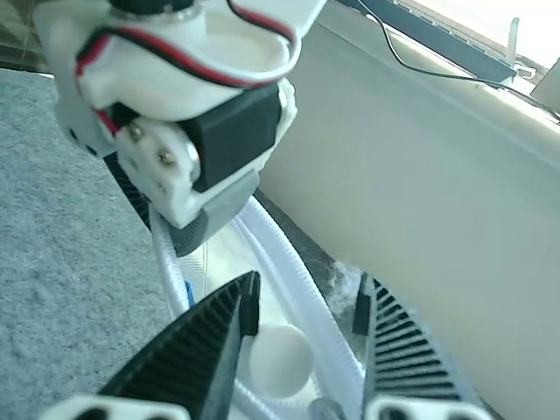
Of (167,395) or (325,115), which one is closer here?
(167,395)

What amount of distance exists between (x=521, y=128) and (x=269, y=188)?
32.9 centimetres

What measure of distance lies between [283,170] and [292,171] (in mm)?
16

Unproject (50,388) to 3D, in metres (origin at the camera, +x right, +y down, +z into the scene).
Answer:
(-0.150, 0.112, 0.246)

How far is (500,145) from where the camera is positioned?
0.38m

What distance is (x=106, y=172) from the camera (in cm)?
44.1

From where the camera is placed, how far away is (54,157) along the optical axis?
1.382ft

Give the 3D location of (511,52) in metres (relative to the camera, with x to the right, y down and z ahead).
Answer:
(0.394, -0.282, 0.703)

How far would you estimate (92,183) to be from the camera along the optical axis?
417 mm

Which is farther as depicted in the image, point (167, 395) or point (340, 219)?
point (340, 219)

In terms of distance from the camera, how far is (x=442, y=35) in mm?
381

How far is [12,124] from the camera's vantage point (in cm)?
43.5

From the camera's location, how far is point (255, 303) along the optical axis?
4.69 inches

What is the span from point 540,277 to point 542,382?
10.9 centimetres

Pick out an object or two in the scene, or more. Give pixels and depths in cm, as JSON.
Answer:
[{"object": "pale wall", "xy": [420, 201], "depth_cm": 44.2}]

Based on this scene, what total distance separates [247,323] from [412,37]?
0.36 m

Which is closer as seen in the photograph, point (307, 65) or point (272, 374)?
point (272, 374)

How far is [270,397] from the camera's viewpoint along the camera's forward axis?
4.73 inches
